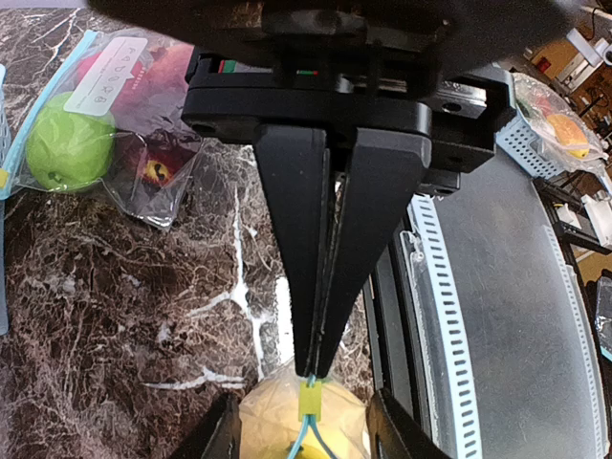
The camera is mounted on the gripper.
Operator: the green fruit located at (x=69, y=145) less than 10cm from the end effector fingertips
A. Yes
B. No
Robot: B
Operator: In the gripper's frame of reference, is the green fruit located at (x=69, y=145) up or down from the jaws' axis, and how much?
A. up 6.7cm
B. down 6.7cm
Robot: A
